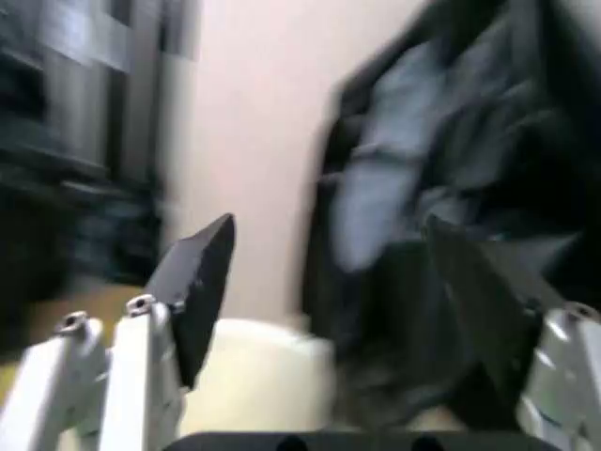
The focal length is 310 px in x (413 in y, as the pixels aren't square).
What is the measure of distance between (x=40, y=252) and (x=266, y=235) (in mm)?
395

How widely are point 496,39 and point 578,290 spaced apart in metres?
0.178

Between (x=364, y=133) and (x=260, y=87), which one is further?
(x=260, y=87)

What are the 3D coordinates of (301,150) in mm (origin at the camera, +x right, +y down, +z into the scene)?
(7, -96, 514)

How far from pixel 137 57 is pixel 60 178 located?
403 millimetres

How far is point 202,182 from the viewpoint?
0.739m

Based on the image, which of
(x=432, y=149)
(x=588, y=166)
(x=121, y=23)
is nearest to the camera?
(x=588, y=166)

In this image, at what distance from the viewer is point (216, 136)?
0.693 metres

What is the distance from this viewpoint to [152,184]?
1.098 m

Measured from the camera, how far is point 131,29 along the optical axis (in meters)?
1.001

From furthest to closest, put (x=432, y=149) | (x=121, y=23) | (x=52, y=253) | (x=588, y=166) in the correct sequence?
(x=121, y=23), (x=52, y=253), (x=432, y=149), (x=588, y=166)

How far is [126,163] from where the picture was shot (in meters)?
1.032

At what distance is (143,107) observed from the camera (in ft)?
3.449

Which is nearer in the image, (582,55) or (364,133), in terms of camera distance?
(582,55)

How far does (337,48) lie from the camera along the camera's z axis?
460 mm

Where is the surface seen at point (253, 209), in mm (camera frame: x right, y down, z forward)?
(-88, -26, 609)

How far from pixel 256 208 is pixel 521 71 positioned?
0.442 metres

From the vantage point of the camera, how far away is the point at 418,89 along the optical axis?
325 mm

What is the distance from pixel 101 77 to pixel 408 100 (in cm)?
100.5

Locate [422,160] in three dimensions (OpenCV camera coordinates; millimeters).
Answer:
(129, -52, 316)

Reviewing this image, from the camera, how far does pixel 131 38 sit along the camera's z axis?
1004 millimetres

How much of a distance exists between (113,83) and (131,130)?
120 mm

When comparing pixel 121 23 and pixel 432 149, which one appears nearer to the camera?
pixel 432 149
